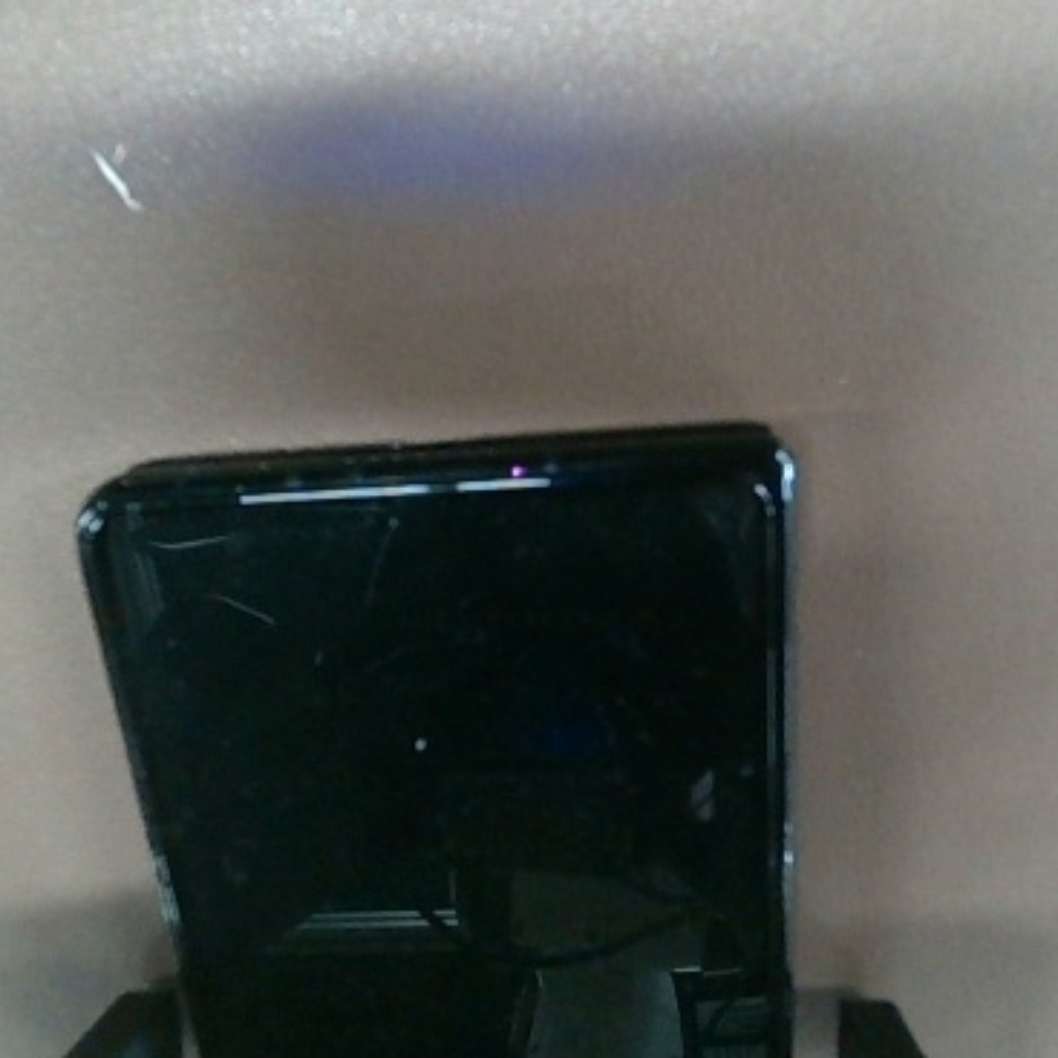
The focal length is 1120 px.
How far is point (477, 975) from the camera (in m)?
0.127
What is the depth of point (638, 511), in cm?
10.8
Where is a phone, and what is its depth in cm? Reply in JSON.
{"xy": [451, 699], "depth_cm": 11.5}
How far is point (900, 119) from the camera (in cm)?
10.4
